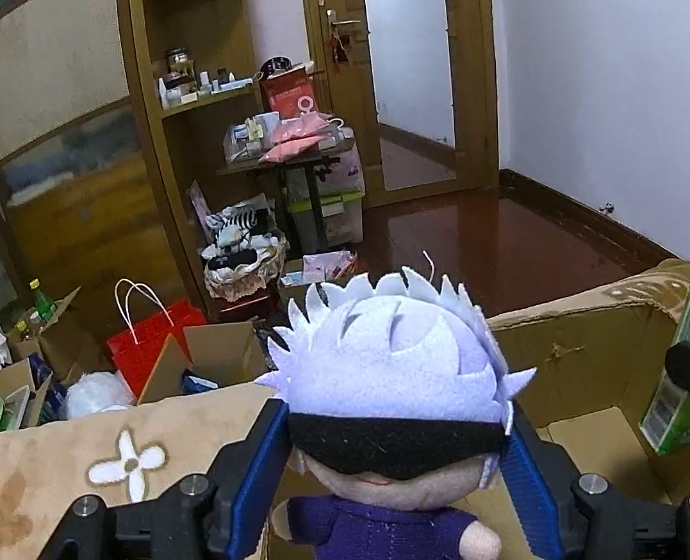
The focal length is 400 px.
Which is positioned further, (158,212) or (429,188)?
(429,188)

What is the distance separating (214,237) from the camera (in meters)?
1.236

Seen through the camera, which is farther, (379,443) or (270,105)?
(270,105)

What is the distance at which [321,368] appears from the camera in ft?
0.338

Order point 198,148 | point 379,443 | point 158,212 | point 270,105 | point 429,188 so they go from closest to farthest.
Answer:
point 379,443, point 158,212, point 198,148, point 270,105, point 429,188

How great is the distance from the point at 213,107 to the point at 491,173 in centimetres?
146.2

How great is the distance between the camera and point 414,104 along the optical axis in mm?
1783

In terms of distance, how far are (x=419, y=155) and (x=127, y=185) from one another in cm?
138.1

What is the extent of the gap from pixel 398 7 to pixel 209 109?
40.40 inches

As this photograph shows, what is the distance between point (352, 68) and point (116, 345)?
4.774ft

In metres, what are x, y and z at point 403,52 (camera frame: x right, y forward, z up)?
(0.247, 1.641, 1.087)

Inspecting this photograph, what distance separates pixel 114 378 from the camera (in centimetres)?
79.8

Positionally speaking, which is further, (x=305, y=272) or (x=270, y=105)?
(x=270, y=105)

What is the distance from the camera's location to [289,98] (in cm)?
144.0

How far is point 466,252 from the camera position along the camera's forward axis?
4.870ft

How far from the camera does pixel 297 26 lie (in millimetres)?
1440

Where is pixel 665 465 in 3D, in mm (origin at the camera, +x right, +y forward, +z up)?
(219, 182, -127)

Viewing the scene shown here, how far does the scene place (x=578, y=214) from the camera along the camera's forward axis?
1497 millimetres

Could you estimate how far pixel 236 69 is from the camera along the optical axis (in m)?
1.192

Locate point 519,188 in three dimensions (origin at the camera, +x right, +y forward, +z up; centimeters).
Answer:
(90.0, 189.6, 49.4)

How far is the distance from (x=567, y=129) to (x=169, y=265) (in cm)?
166.1

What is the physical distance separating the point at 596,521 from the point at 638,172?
152.8 centimetres

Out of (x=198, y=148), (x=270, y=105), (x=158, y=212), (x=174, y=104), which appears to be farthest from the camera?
(x=270, y=105)
